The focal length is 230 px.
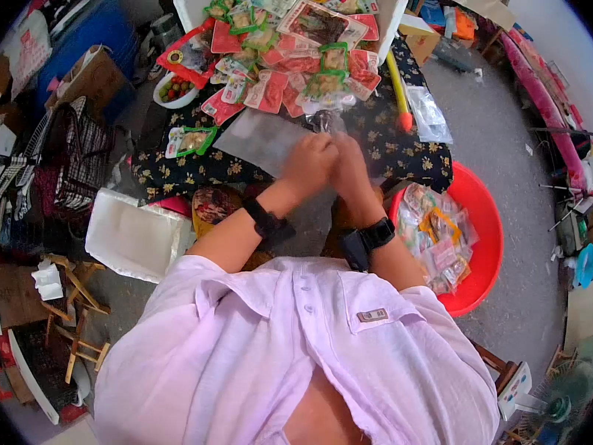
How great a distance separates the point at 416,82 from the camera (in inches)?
20.20

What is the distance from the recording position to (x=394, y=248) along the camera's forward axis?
335 millimetres

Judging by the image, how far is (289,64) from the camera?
0.476 meters

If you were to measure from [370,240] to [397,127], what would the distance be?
32.3 cm

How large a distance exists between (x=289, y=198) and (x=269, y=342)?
0.216m

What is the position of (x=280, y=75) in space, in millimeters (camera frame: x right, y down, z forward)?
(-40, -368, 483)

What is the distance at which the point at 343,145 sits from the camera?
0.333 meters

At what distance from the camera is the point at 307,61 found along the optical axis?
472 millimetres

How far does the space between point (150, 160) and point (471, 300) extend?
129.0cm

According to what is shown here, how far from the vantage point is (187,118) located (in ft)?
1.571

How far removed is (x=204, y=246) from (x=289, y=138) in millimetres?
293

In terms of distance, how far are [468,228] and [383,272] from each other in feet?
2.996

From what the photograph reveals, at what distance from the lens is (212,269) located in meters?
0.274

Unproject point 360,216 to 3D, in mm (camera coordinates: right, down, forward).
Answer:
(100, -9, 348)

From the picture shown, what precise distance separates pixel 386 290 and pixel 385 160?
310mm

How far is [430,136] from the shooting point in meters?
0.450

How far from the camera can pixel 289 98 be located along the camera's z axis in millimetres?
481

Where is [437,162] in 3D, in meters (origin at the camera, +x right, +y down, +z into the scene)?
(0.344, -0.147, 0.463)
